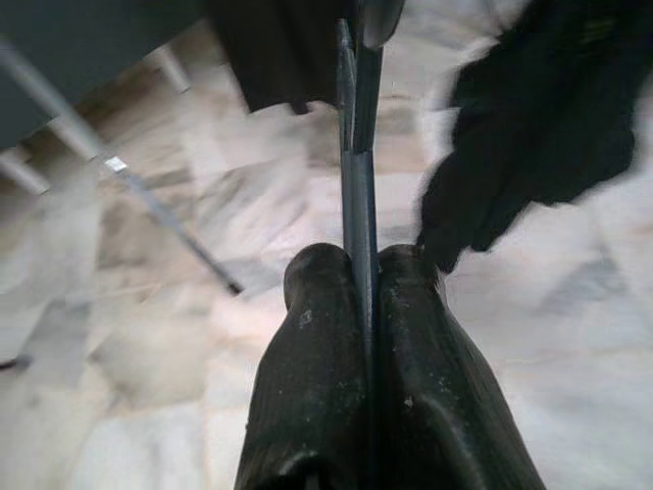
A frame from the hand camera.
Query: Depth of pixel [95, 378] from the viewer? (in m) Tell me briefly.
Result: 0.962 metres from the camera.
Query: Of pixel [394, 296] and pixel [561, 281], which one is farther from the camera? Tell me briefly.
Result: Pixel [561, 281], it's more distant.
Query: I'm wondering how far pixel [95, 378] is from pixel [90, 321]. (in m) Tell me briefly.
Result: It comes to 0.161 metres.
Query: Judging from the image, how far is pixel [237, 268] from pixel [270, 271]? (in m) Tell me briefly.
Result: Just about 0.090 metres.
